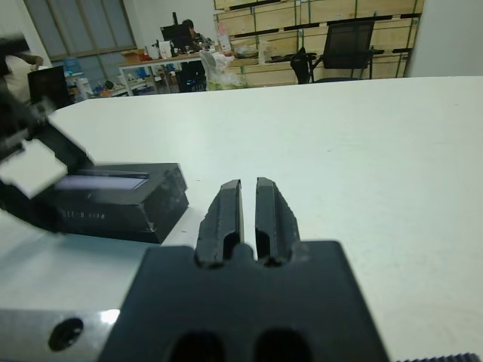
the shallow black box real width: 2.4 in.
camera range to the shallow black box: 5.9 in.
